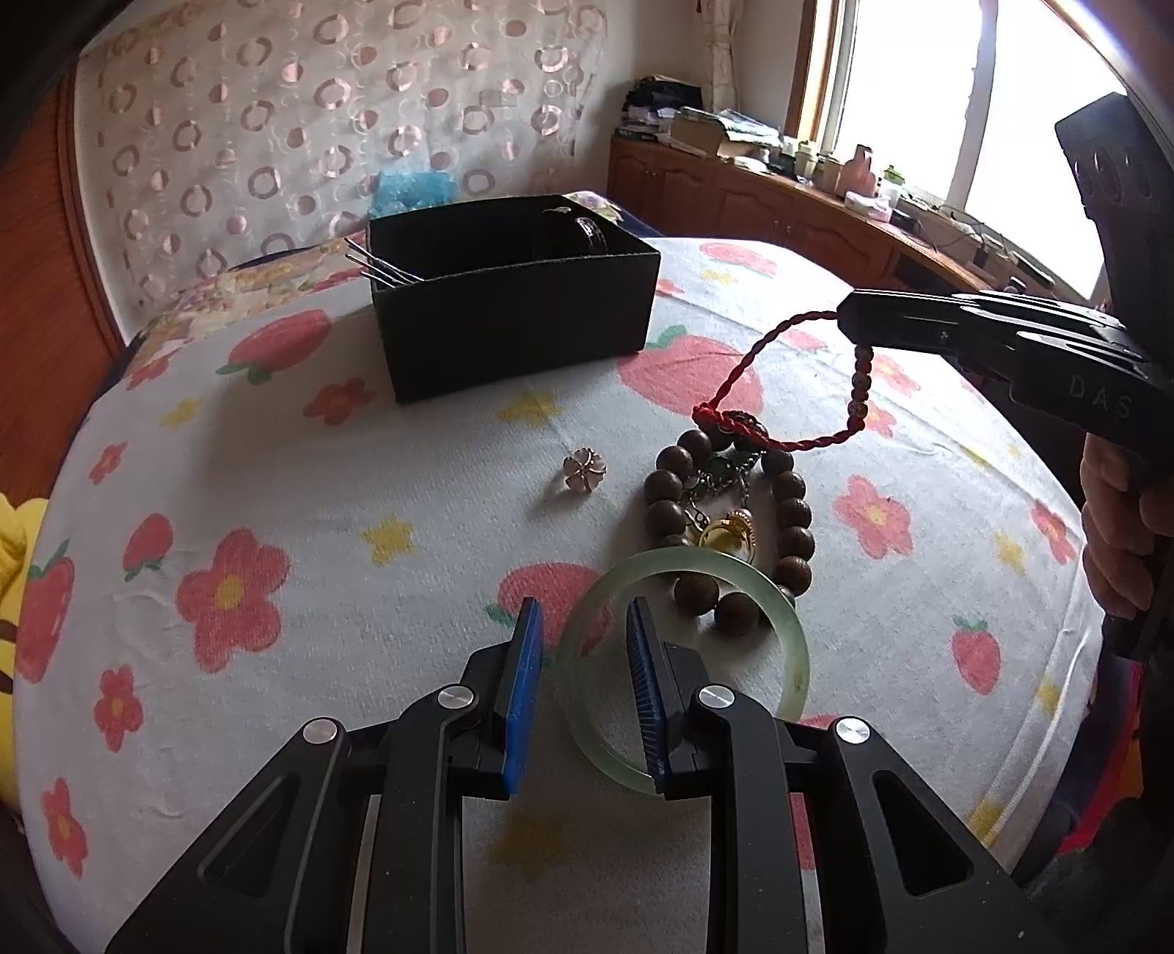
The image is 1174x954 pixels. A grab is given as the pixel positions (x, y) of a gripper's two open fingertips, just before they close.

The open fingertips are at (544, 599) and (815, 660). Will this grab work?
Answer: Yes

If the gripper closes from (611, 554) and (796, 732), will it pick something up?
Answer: Yes

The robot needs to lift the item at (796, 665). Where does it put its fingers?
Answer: [[567, 572], [821, 669]]

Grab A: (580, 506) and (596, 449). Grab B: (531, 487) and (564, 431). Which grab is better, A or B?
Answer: A

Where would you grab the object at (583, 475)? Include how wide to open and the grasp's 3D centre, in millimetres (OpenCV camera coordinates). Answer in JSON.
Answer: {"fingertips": [[582, 445], [586, 508]], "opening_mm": 31, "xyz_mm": [-1, -9, 164]}

